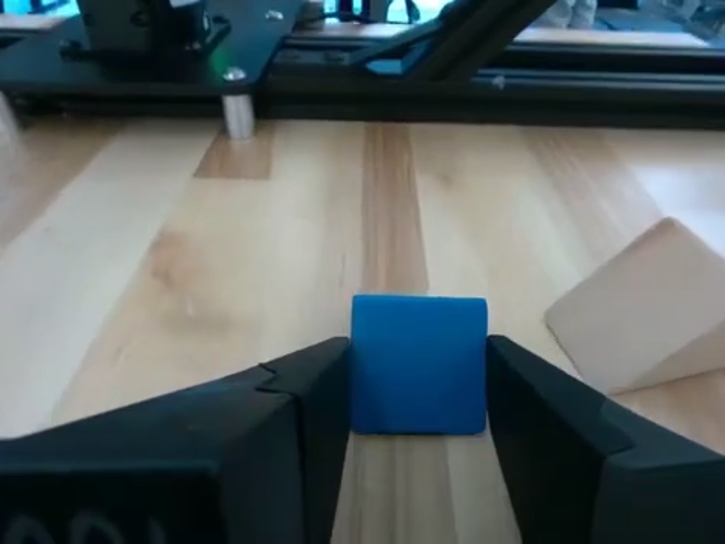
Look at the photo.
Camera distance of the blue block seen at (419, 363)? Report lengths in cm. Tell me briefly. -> About 10.7 centimeters from the camera.
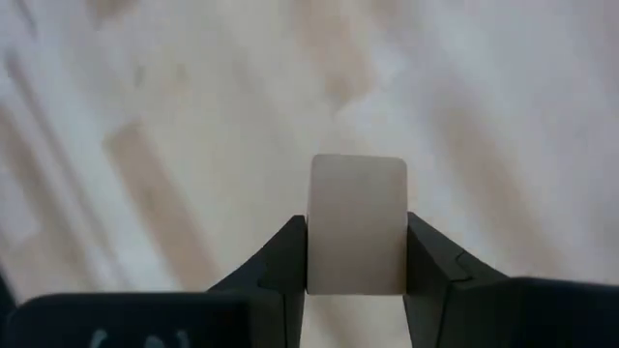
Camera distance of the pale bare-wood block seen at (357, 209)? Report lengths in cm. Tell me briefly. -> About 9.1 centimeters from the camera.
